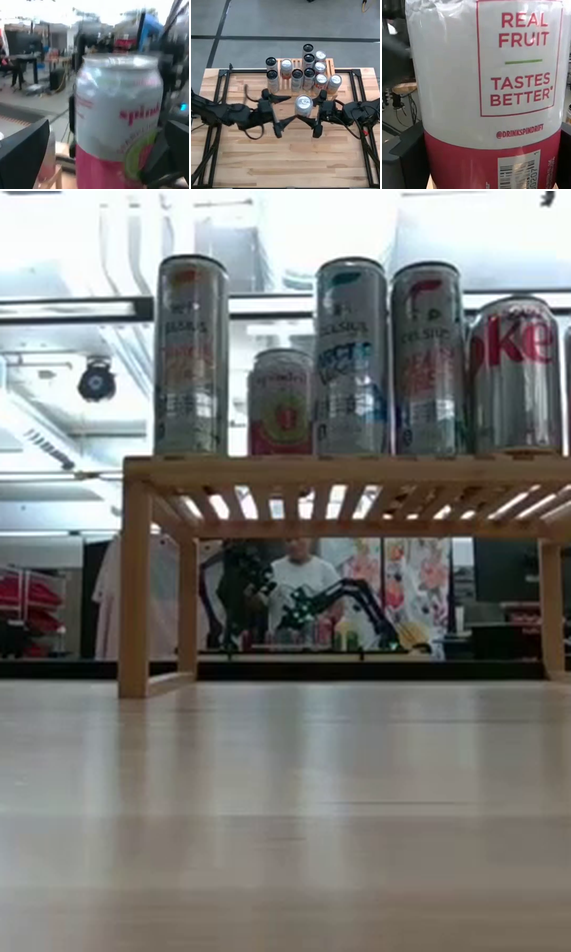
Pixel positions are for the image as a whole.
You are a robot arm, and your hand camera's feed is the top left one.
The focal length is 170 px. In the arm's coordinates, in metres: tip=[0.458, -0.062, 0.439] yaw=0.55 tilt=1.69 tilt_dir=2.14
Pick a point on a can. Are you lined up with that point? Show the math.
Can: pixel (117, 112)
Where the gripper would land if lowered vertically: (108, 127)
Offset right in the image ≈ 0.005 m
Offset up in the image ≈ -0.004 m
Image right, in the arm's axes = (cos(yaw), sin(yaw)) = (cos(0.55), sin(0.55)) = (0.853, 0.523)
Image up, in the arm's axes = (-sin(yaw), cos(yaw)) = (-0.523, 0.853)
Move = offset right * image right + offset up * image up = 0.005 * (0.853, 0.523) + (-0.004) * (-0.523, 0.853) = (0.006, -0.001) m
Goal = tip + move = (0.458, -0.062) + (0.006, -0.001) = (0.464, -0.063) m
Length of the move = sqrt(0.006^2 + (-0.001)^2) = 0.006 m
Lined up (within 0.02 m)? 0.006 < 0.02, so yes
